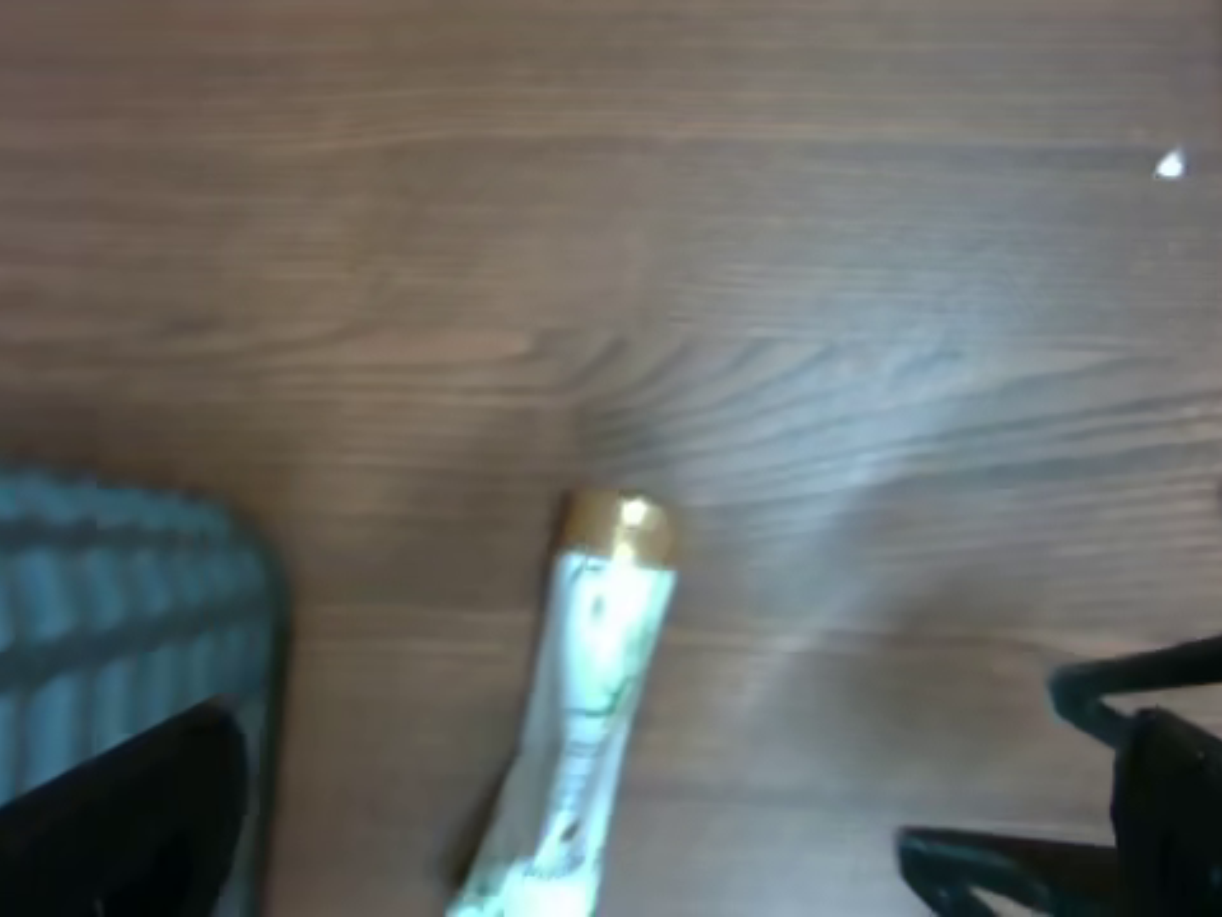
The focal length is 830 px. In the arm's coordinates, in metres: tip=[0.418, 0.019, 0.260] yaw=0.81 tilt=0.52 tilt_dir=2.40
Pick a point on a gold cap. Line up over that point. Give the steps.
Gold cap: at (619, 523)
Going straight down, the gripper lands at: (675, 585)
Offset right in the picture: about -0.021 m
Offset up in the picture: about 0.025 m
Picture right, in the arm's axes = (cos(yaw), sin(yaw)) = (cos(0.81), sin(0.81)) = (0.689, 0.724)
Picture up, in the arm's axes = (-sin(yaw), cos(yaw)) = (-0.724, 0.689)
Move = offset right * picture right + offset up * picture up = -0.021 * (0.689, 0.724) + 0.025 * (-0.724, 0.689) = (-0.033, 0.002) m
Goal = tip + move = (0.418, 0.019) + (-0.033, 0.002) = (0.385, 0.021) m
Length of the move = sqrt((-0.033)^2 + 0.002^2) = 0.033 m
Already lined up (within 0.02 m)? 0.033 >= 0.02, so no
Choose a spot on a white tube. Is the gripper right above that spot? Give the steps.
White tube: at (533, 877)
Going straight down, the gripper lands at: (675, 585)
Offset right in the picture: about -0.051 m
Offset up in the picture: about -0.107 m
Picture right, in the arm's axes = (cos(yaw), sin(yaw)) = (cos(0.81), sin(0.81)) = (0.689, 0.724)
Picture up, in the arm's axes = (-sin(yaw), cos(yaw)) = (-0.724, 0.689)
Move = offset right * picture right + offset up * picture up = -0.051 * (0.689, 0.724) + (-0.107) * (-0.724, 0.689) = (0.042, -0.111) m
Goal = tip + move = (0.418, 0.019) + (0.042, -0.111) = (0.460, -0.092) m
Length of the move = sqrt(0.042^2 + (-0.111)^2) = 0.119 m
Lined up (within 0.02 m)? 0.119 >= 0.02, so no
